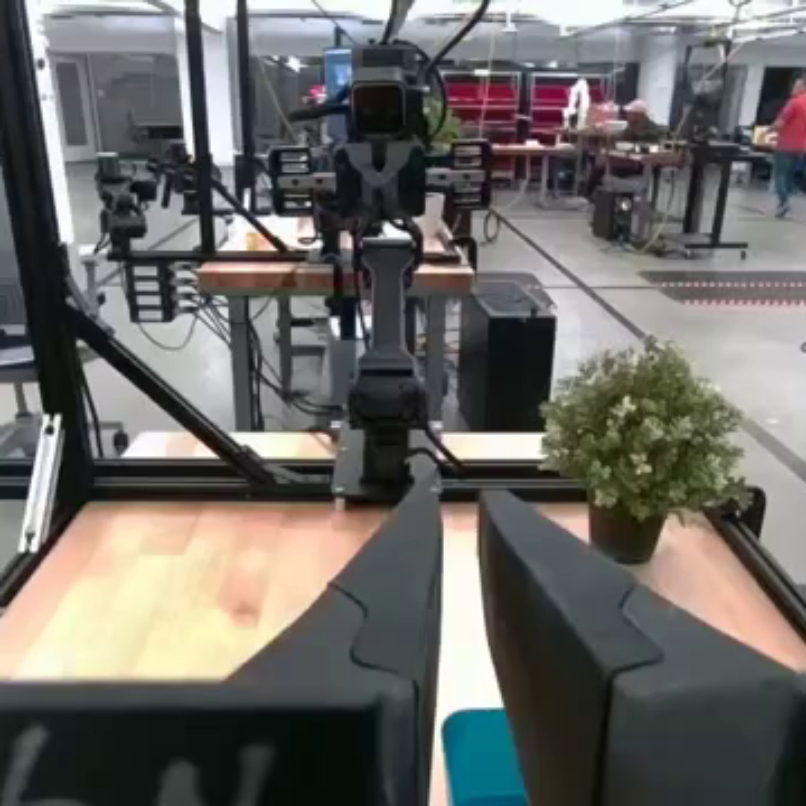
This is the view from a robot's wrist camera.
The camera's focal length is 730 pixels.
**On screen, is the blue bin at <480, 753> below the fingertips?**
Yes.

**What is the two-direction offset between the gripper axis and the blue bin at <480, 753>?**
4.3 cm right, 32.9 cm down.

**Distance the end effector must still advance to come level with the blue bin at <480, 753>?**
27.2 cm.

